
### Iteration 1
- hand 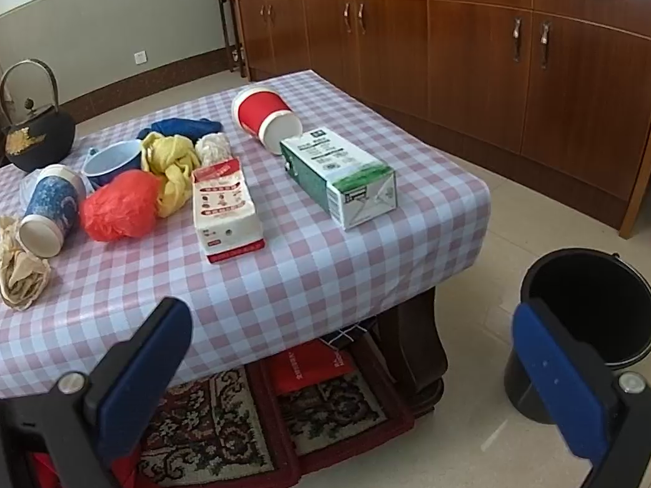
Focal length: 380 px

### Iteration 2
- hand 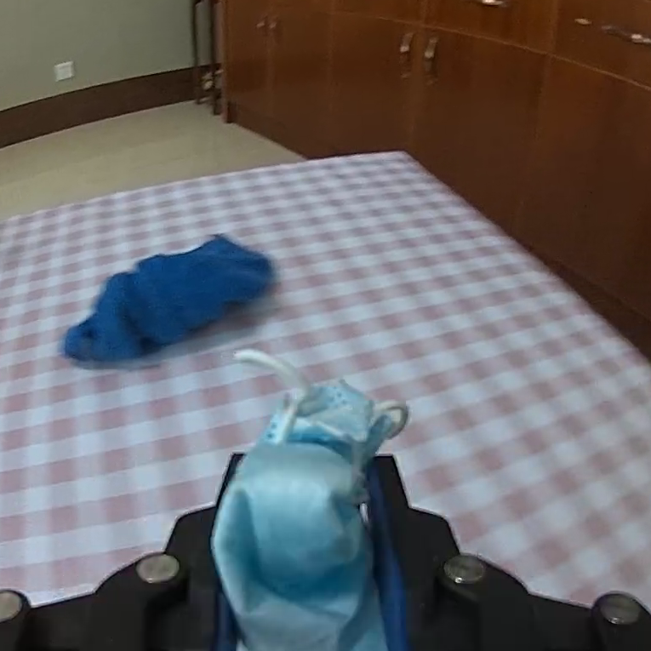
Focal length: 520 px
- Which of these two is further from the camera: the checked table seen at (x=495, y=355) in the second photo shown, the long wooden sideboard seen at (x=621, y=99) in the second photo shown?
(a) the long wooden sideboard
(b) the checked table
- a
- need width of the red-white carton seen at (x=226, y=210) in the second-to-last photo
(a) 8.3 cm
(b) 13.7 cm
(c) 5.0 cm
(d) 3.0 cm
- c
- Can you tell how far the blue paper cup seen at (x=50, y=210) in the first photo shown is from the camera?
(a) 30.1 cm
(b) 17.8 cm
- a
